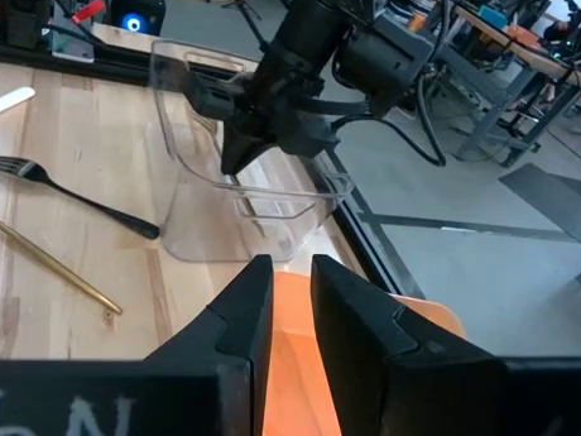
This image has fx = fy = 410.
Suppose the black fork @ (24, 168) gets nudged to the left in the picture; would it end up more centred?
no
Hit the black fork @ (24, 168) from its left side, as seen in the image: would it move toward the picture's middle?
yes
